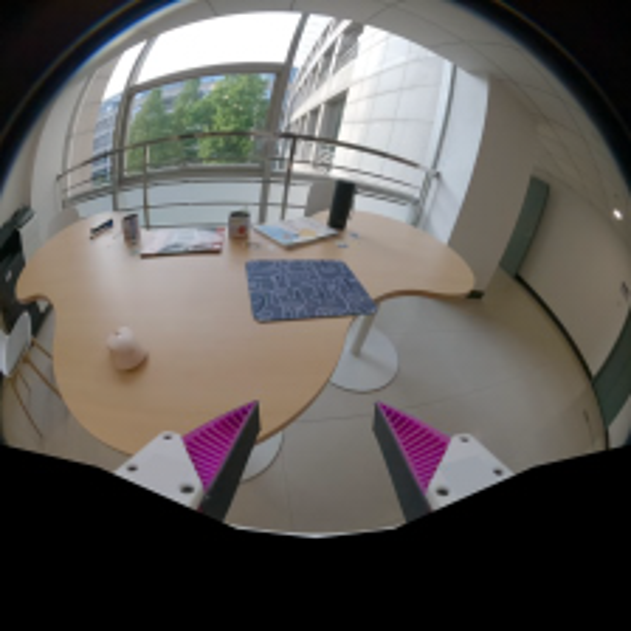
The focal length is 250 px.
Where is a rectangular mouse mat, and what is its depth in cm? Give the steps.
Pixel: (308, 288)
Endpoints: (249, 291), (364, 291)
Span in pixels = 364 - 249 = 115 px
Actual span ≈ 30.0 cm
Distance from the camera = focal length * actual span / span in pixels = 250 * 30.0 / 115 = 65.2 cm
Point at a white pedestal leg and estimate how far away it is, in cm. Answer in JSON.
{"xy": [370, 353], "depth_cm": 153.2}
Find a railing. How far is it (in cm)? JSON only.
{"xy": [283, 156], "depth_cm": 173.3}
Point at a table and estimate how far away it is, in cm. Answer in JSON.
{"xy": [170, 353], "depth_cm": 39.5}
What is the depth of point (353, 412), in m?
1.215
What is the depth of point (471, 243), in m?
1.969
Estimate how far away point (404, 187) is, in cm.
210.2
